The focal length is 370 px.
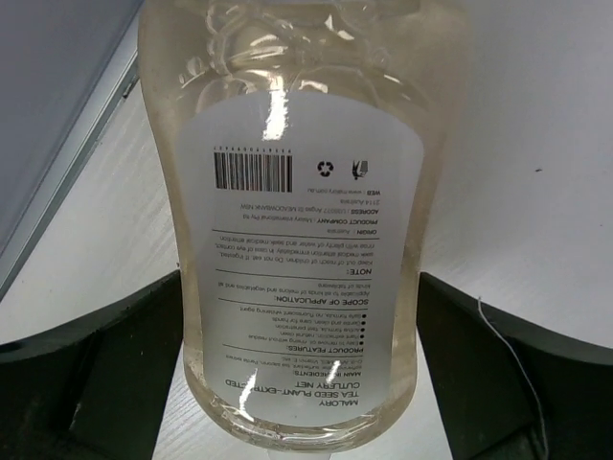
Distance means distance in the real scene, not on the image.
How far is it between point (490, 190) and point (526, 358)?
0.086 metres

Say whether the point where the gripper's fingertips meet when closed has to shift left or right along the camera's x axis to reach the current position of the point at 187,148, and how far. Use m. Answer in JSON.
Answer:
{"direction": "left", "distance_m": 0.030}

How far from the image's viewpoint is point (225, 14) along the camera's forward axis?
0.300ft

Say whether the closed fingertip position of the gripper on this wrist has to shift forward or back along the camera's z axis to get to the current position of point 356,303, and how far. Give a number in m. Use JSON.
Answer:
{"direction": "back", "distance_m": 0.036}

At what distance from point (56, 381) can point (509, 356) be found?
91 mm

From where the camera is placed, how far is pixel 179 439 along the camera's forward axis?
0.222m

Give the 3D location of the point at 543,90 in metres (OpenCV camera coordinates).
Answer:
(0.081, -0.049, 0.127)

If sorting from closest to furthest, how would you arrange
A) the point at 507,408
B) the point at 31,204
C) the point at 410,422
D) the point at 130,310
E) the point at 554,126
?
the point at 507,408 → the point at 130,310 → the point at 554,126 → the point at 31,204 → the point at 410,422

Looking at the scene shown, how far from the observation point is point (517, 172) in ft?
0.454

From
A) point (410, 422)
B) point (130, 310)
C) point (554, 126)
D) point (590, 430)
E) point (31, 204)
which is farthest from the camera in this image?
point (410, 422)

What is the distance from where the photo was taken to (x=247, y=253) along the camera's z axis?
0.356 feet

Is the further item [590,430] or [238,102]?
[238,102]

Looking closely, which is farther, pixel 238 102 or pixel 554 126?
pixel 554 126

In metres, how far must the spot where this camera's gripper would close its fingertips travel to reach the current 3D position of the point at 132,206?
0.082

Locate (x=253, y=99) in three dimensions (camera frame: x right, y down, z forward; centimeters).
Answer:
(-1.4, -3.3, 9.2)

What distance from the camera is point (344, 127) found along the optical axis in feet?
0.307

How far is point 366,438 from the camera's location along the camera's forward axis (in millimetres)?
139

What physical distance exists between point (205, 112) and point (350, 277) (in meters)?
0.060

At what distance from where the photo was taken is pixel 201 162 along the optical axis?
10.0cm

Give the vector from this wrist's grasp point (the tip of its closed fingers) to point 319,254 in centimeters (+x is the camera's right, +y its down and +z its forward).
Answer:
(0.5, -1.3, -4.3)

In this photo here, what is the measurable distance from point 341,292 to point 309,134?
0.047 meters

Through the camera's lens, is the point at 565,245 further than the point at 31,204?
No

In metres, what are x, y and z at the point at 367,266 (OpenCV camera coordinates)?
(0.017, 0.010, 0.109)

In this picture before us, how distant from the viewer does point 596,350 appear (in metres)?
0.072

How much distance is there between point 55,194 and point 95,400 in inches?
4.64

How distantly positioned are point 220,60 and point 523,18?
9.9 cm

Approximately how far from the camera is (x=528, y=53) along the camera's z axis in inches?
4.83
